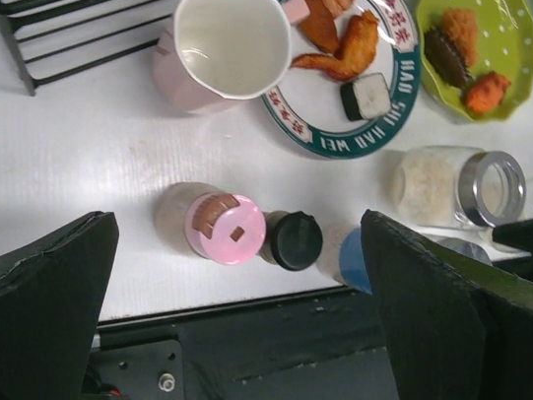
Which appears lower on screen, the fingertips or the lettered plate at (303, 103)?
the fingertips
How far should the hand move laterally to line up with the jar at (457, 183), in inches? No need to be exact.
right by 8
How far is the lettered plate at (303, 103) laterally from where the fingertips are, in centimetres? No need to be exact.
right by 6
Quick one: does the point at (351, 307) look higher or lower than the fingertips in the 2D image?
lower
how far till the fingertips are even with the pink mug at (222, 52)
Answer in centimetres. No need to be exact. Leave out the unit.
22
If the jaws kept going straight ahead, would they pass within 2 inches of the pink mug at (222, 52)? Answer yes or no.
no
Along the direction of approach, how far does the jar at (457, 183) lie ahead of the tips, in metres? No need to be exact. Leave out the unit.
0.15
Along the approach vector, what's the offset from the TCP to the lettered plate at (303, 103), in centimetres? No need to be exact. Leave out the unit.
23
